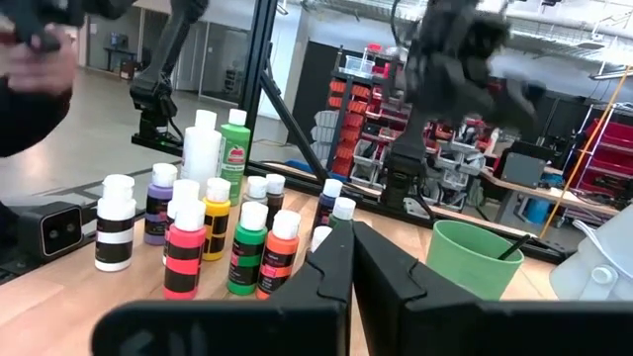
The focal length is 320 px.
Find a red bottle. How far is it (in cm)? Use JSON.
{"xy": [188, 230], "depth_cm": 30.0}
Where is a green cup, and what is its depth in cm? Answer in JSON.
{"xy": [485, 277], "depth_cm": 28.5}
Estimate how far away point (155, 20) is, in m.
3.850
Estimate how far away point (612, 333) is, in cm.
3.6
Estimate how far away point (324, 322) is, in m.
0.035
